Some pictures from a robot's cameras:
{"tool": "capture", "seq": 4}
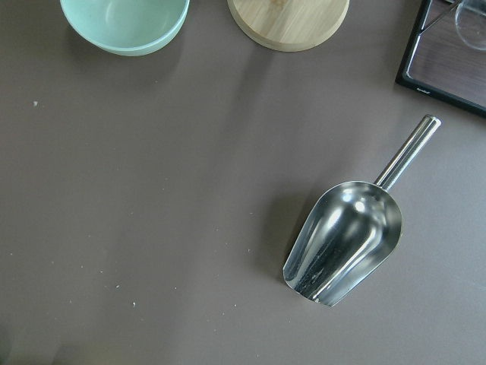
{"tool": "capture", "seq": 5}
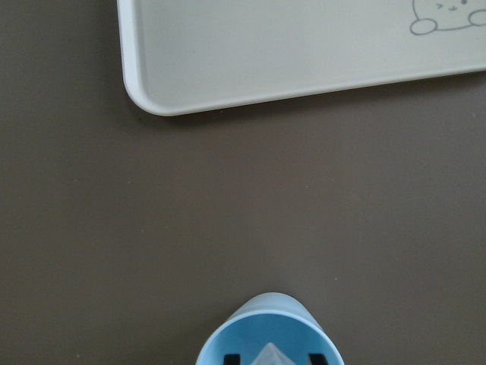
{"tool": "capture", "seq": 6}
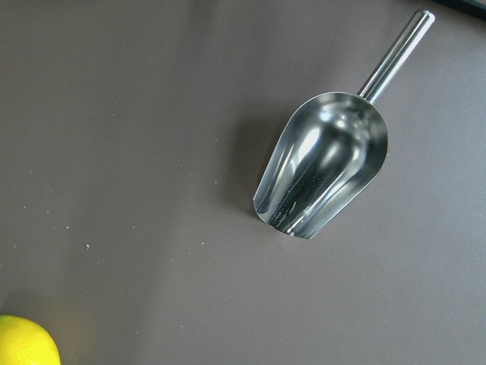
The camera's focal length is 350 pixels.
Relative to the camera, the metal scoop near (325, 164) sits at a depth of 33.8 cm.
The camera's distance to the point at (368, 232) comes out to 36.5 cm.
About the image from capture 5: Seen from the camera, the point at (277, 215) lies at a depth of 26.0 cm.
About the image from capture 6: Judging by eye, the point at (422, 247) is 36.9 cm from the camera.
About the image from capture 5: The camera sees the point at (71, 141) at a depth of 28.4 cm.
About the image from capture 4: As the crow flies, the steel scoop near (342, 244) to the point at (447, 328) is 16.7 cm.
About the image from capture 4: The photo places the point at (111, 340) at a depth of 38.8 cm.
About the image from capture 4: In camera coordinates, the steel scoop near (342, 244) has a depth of 38.7 cm.
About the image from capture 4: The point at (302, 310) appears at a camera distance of 40.1 cm.
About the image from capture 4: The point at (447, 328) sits 40.8 cm from the camera.
